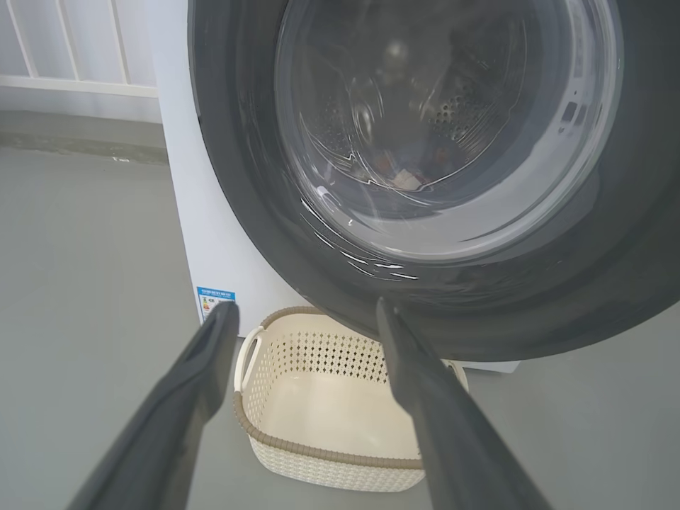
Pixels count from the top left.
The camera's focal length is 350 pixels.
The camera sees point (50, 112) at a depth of 45.5 inches.
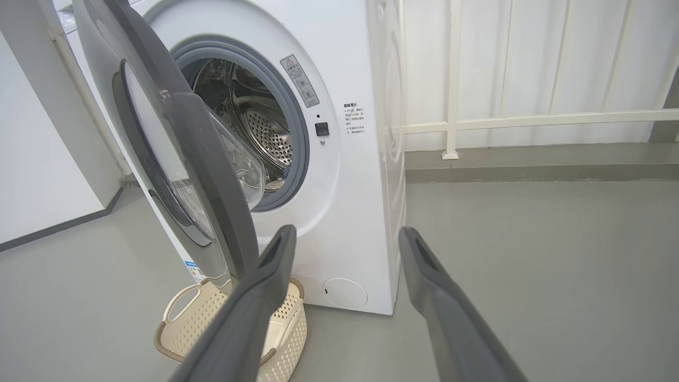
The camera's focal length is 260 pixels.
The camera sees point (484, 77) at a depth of 38.4 inches.
